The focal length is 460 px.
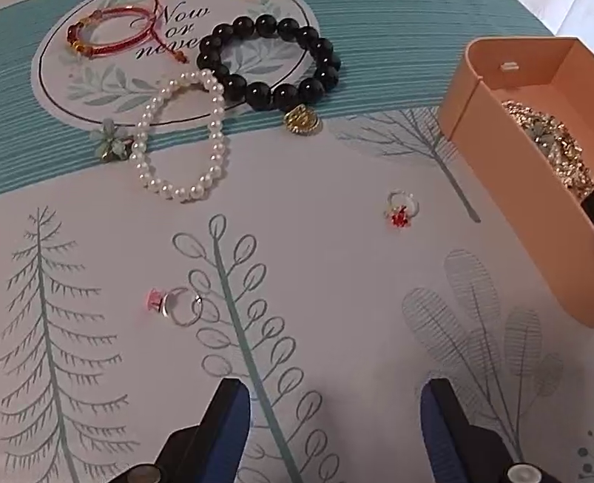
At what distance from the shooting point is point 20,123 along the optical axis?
237 millimetres

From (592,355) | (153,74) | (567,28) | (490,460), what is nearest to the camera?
(490,460)

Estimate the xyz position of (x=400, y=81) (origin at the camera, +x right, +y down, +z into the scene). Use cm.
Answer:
(6.6, -10.5, 27.8)

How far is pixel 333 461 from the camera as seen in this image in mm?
161

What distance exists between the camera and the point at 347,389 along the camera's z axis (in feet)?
0.58

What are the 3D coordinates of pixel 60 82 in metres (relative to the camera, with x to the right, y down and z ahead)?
(-0.156, -0.105, 0.256)

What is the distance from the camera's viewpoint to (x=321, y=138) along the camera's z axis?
0.801 ft

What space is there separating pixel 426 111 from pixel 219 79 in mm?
126

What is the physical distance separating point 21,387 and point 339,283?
0.493 ft

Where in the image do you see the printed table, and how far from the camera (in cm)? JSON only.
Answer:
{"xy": [349, 259], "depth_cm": 20.6}

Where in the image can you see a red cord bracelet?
(112, 32)

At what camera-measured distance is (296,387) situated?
175 mm

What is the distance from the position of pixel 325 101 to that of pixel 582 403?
217mm

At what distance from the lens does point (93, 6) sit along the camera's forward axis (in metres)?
0.30

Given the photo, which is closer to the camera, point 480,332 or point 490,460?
point 490,460

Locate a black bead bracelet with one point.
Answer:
(269, 61)

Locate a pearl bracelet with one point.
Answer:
(180,137)

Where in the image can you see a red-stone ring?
(402, 209)

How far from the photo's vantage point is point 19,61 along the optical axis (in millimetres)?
267

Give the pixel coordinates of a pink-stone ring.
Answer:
(170, 302)

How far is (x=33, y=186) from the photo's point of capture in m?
0.21

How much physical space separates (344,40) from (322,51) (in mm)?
38

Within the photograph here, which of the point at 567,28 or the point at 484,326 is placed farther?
the point at 567,28
